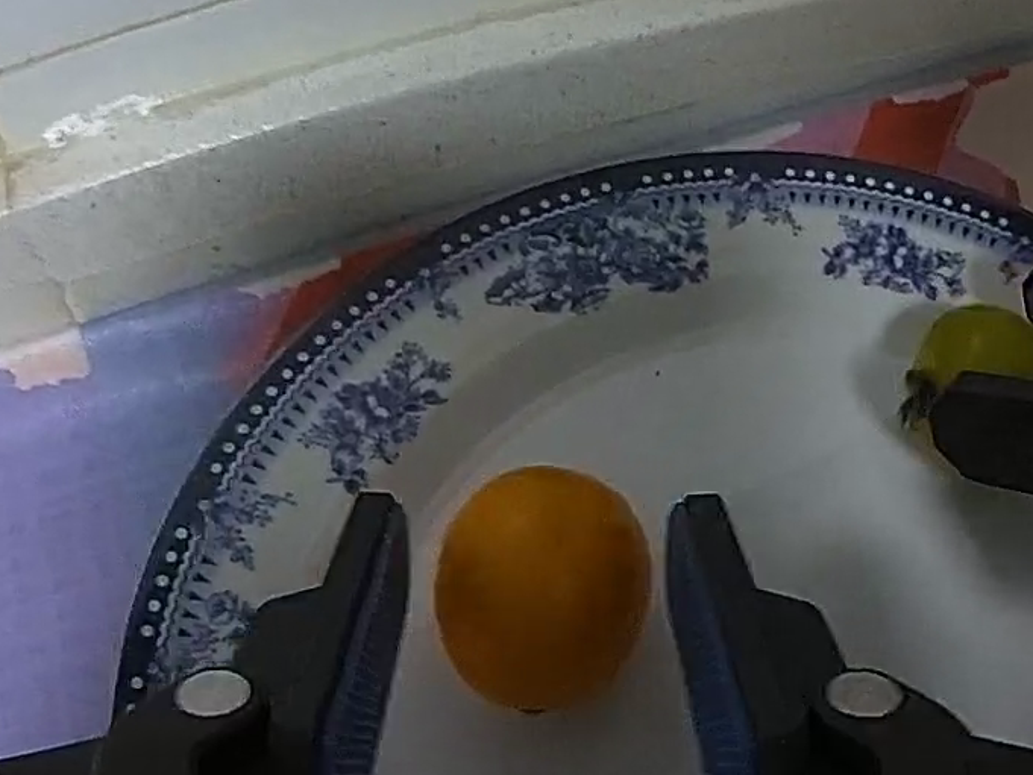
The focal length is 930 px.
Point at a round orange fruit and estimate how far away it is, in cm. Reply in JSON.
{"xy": [545, 586], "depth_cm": 10.4}
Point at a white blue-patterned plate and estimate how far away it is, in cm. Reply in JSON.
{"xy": [307, 378], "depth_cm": 16.0}
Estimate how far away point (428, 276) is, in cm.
17.4
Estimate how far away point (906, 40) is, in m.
0.20
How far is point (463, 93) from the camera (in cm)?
17.1
